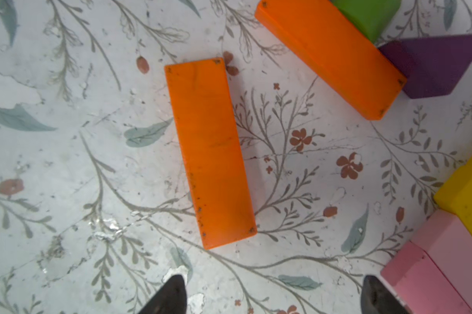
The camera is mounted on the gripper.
Hey, how wide's the orange block (cm)?
Something like 2.9cm.
In this picture, how far from the camera is the orange block (cm)?
13.2cm, roughly.
